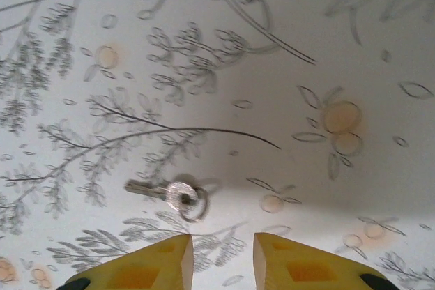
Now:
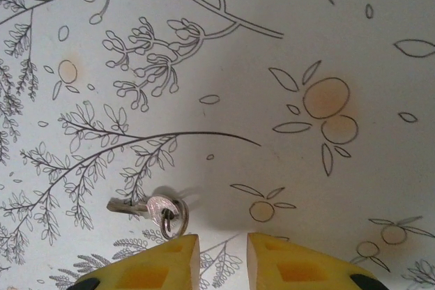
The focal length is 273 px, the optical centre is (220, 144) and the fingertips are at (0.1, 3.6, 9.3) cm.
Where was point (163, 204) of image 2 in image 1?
[183, 190]
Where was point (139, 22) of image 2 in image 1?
[188, 26]
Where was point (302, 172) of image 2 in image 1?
[311, 174]
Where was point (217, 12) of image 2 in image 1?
[262, 32]
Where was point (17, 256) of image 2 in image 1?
[14, 226]
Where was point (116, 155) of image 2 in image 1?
[142, 141]
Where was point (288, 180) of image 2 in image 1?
[299, 180]
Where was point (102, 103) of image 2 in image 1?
[136, 92]
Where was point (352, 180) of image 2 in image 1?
[350, 185]
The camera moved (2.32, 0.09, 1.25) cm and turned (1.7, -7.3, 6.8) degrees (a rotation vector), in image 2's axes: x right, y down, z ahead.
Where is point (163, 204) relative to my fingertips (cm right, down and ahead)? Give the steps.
In image 1: (183, 190)
Lens distortion: small
With the camera's turn undone = (183, 190) rotated by (-1.7, 7.3, -6.8) degrees = (224, 200)
Shift in x = 224 − 163 = 61 px
Pixels from centre = 224 − 220 = 4 px
Depth = (focal length × move right − pixels from centre × move ahead) / shift = (273 × 2.32 − 4 × 1.25) / 61 = (633.36 − 5) / 61 = 628.36 / 61 = 10.3 cm
Right of the camera = (x − centre x) × depth / focal length = (163 − 220) × 10.3 / 273 = -2.2 cm
Down from the camera = (y − centre y) × depth / focal length = (204 − 144) × 10.3 / 273 = 2.3 cm
Offset = (right, down, depth) − fingertips = (-2.2, 2.3, 10.3) − (0.1, 3.6, 9.3) = (-2.3, -1.3, 1.0) cm
Between the fingers? maybe
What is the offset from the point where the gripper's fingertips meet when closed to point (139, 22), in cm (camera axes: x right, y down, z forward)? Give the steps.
In image 1: (188, 26)
Lens distortion: small
With the camera's turn undone = (188, 26) rotated by (-1.7, 7.3, -6.8) degrees = (210, 39)
Shift in x = 210 − 139 = 71 px
Pixels from centre = 210 − 220 = -10 px
Depth = (focal length × move right − pixels from centre × move ahead) / shift = (273 × 2.32 − (-10) × 1.25) / 71 = (633.36 − (-12.5)) / 71 = 645.86 / 71 = 9.1 cm
Right of the camera = (x − centre x) × depth / focal length = (139 − 220) × 9.1 / 273 = -2.7 cm
Down from the camera = (y − centre y) × depth / focal length = (22 − 144) × 9.1 / 273 = -4.1 cm
Offset = (right, down, depth) − fingertips = (-2.7, -4.1, 9.1) − (0.1, 3.6, 9.3) = (-2.8, -7.7, -0.2) cm
Between the fingers? no
